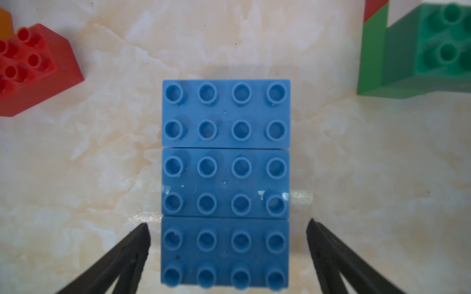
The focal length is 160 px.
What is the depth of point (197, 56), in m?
0.120
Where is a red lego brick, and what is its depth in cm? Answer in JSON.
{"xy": [40, 70], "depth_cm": 10.3}
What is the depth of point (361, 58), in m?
0.114
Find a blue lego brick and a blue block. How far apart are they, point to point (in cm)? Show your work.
Blue lego brick: pixel (218, 113), depth ≈ 7.9 cm
Blue block: pixel (221, 183), depth ≈ 7.9 cm
Difference across the image ≈ 3.1 cm
Depth difference = 7.9 − 7.9 = 0.0 cm
Total distance = √(difference across the image² + depth difference²) = √(3.1² + 0.0²) = 3.1 cm
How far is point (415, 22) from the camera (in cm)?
8.0
